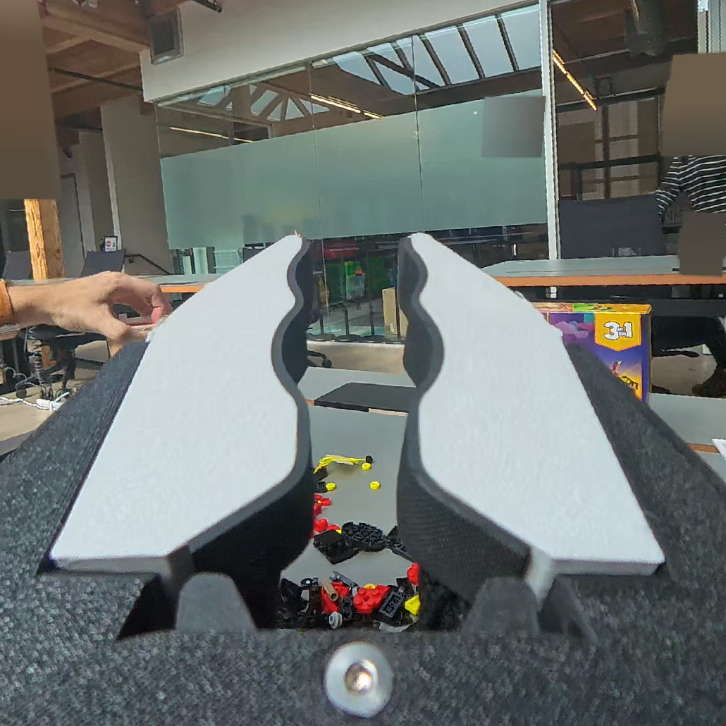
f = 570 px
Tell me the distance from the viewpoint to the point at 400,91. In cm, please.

It's roughly 417.0 cm from the lens.

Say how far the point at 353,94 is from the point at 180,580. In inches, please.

Roughly 190.3 in in a straight line.

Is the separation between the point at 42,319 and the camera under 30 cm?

Nope

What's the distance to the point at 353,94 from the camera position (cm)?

Depth: 435.4 cm.

